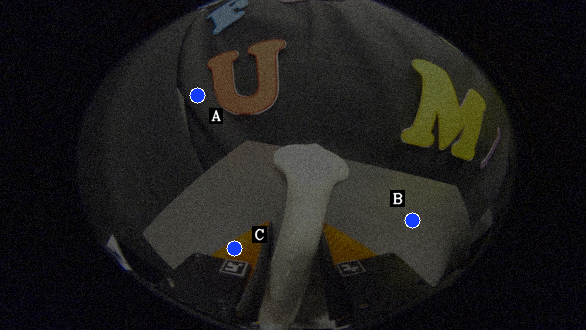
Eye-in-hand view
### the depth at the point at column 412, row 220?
The point at column 412, row 220 sits about 11.3 cm away.

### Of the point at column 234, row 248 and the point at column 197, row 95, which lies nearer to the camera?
The point at column 234, row 248 is closest.

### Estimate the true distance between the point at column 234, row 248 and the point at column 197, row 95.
Just about 57.0 cm.

